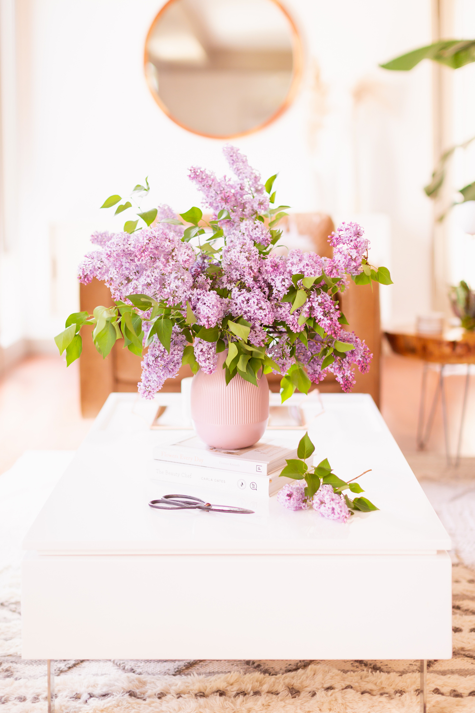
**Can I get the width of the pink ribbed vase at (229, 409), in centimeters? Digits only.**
17.0

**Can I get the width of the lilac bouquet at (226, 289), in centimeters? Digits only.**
55.2

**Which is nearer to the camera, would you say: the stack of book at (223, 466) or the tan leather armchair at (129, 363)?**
stack of book

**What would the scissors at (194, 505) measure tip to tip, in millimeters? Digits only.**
186

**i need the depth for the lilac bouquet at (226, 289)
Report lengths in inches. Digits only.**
73.0

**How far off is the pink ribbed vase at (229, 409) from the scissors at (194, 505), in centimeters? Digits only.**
22.4

